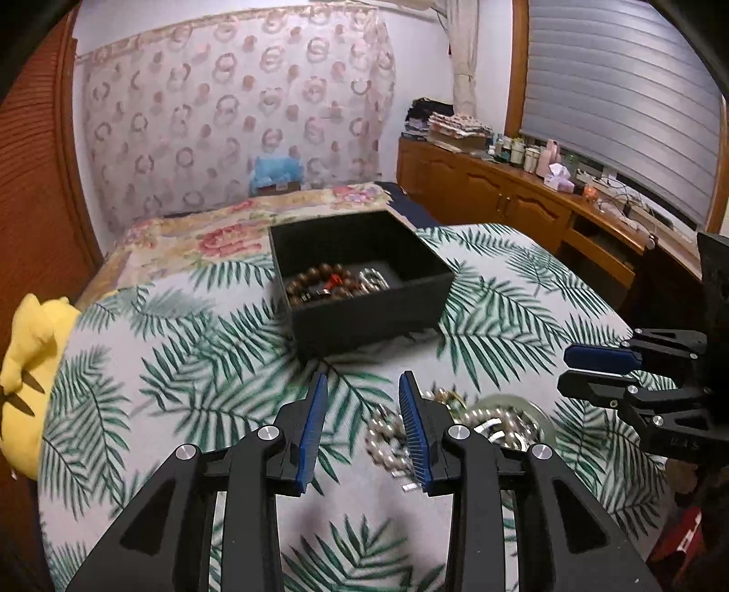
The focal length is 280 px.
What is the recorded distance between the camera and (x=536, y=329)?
0.248 meters

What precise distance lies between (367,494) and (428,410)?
0.293 feet

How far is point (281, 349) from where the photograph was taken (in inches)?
8.54

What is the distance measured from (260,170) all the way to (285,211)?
34.23 inches

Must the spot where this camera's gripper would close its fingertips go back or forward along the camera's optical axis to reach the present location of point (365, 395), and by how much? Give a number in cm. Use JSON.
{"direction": "forward", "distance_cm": 6.0}

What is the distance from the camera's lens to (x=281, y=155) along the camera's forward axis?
1727 millimetres

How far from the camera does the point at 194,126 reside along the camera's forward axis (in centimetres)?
130.4

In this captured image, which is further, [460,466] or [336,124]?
[336,124]

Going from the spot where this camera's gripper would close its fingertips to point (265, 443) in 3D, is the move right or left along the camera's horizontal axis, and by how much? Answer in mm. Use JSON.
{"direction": "left", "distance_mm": 28}

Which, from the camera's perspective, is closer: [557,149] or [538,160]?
[557,149]

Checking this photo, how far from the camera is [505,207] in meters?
1.278

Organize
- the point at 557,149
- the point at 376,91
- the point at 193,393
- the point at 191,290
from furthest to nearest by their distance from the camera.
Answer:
the point at 376,91 > the point at 557,149 > the point at 191,290 > the point at 193,393

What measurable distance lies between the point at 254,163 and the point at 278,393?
198.0cm

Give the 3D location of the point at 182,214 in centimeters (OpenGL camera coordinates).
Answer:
(-90.2, 47.2, -111.7)

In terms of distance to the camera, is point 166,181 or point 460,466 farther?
point 166,181

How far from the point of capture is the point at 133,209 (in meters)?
1.412

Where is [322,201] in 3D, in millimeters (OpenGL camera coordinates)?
(-200, 519, -1256)

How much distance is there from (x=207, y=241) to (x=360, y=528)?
1107 millimetres

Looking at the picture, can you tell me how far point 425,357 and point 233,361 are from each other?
154 millimetres

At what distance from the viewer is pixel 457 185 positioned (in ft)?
5.119

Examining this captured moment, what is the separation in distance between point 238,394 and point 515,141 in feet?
6.457

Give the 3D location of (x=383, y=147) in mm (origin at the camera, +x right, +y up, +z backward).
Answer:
(151, 1293, -1967)

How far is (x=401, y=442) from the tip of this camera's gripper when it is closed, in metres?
0.066

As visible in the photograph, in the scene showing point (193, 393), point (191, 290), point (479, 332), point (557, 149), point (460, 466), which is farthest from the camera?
point (557, 149)

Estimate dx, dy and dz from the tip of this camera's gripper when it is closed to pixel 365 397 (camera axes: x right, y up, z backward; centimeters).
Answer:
(0.1, -2.6, -5.9)

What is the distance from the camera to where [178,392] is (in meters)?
0.176

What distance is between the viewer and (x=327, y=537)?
11.7cm
